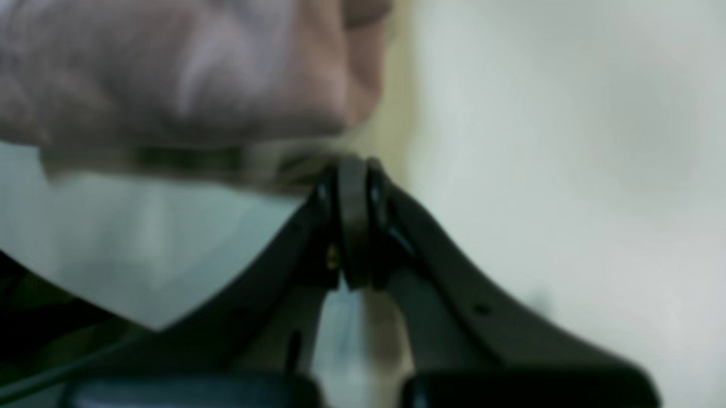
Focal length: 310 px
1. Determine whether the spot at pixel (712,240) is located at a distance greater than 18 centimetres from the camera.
nope
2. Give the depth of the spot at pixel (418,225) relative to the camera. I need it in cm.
~8.4 centimetres
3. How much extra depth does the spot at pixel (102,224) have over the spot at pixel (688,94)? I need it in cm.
~4.6 centimetres
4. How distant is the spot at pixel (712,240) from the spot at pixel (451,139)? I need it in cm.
~8.5 centimetres
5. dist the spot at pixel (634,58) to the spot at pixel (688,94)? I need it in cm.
~1.9 centimetres
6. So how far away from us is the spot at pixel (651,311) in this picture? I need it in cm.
~9.7 centimetres
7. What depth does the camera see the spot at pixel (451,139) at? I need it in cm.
~10.9 centimetres
